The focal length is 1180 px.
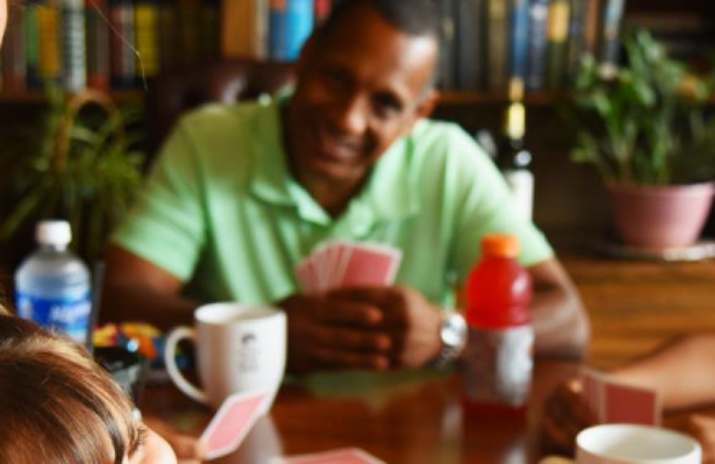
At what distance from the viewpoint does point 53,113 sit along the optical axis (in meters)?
3.09

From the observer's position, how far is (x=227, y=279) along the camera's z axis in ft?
6.97

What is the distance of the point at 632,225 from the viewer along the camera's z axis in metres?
3.14

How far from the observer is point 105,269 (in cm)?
203

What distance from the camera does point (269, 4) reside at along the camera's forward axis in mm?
3211

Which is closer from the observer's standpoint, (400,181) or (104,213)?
(400,181)

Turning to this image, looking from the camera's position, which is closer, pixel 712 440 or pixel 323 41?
pixel 712 440

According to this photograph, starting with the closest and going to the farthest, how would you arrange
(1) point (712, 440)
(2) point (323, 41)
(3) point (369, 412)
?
(1) point (712, 440) < (3) point (369, 412) < (2) point (323, 41)

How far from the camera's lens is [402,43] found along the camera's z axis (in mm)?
2055

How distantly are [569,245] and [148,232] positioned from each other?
157 centimetres

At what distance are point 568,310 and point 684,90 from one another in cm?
146

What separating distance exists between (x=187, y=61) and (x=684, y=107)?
1350 mm

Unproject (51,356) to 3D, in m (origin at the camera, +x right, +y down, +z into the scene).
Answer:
(-0.20, 0.08, 0.75)

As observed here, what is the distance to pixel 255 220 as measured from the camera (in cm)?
213

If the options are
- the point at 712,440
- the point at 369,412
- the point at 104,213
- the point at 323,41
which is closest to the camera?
the point at 712,440

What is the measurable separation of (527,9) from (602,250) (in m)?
0.70

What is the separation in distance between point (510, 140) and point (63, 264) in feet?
6.02

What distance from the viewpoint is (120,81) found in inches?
129

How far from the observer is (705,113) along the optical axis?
3.35 m

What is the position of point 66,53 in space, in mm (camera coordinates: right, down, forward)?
(-782, -479, 3202)

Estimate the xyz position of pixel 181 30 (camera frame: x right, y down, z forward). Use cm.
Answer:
(-48, -55, 326)

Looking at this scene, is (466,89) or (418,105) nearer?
(418,105)

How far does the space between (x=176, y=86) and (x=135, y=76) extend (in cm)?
75
